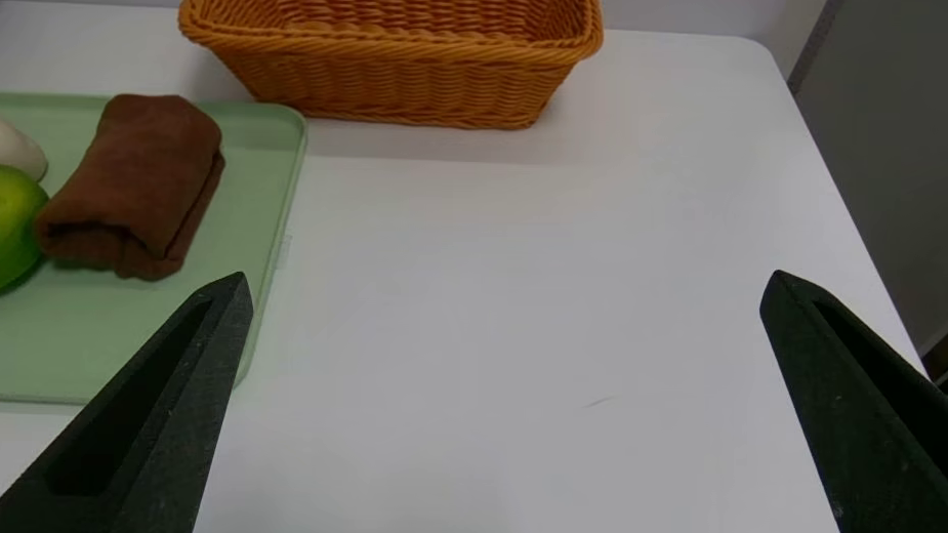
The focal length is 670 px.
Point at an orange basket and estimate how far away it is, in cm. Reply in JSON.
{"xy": [421, 37], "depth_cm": 43.5}
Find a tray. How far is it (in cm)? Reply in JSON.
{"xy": [34, 344], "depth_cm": 38.1}
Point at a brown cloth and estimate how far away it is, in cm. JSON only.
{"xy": [116, 223], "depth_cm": 37.3}
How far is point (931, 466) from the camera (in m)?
0.075
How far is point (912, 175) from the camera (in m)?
0.792
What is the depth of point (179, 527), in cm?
8.7
